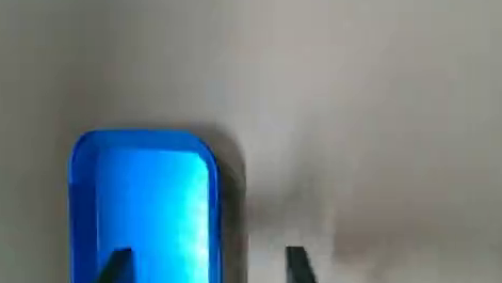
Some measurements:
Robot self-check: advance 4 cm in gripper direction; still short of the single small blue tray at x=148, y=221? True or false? true
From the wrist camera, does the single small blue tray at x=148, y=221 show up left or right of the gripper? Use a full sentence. The side of the gripper that the single small blue tray at x=148, y=221 is on is the left.
